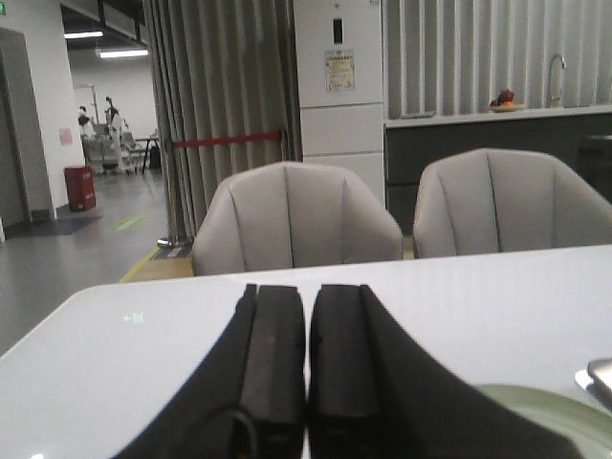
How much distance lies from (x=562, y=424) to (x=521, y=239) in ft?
2.768

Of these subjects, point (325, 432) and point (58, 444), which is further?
point (58, 444)

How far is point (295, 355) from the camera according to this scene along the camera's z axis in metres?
0.088

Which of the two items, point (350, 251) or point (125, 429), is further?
point (350, 251)

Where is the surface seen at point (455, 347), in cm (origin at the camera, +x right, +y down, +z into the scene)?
(17.8, 16.7, 56.5)

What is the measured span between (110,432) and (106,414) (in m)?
0.032

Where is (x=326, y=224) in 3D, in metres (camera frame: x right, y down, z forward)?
(0.048, 0.039, 1.149)

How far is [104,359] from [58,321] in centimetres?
15.8

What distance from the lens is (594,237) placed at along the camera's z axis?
1.087 metres

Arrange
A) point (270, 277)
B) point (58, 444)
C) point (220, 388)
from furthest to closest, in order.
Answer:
point (270, 277) → point (58, 444) → point (220, 388)

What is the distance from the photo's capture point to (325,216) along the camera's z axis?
1.151 meters

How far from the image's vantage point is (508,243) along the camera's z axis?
3.894 feet

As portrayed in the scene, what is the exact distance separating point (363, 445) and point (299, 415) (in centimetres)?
1.3

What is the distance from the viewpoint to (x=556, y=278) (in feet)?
2.480

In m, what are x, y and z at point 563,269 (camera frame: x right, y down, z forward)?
(0.432, 0.102, 0.796)

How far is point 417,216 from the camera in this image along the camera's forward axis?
111.7 cm

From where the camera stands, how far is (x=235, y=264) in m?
1.082

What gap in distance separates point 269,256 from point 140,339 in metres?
0.526

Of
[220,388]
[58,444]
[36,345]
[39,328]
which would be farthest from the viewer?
[39,328]

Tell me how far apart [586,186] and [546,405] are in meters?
0.861

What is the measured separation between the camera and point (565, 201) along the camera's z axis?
1.132m

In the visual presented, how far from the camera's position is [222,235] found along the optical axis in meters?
1.064

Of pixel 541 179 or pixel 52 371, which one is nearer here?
pixel 52 371
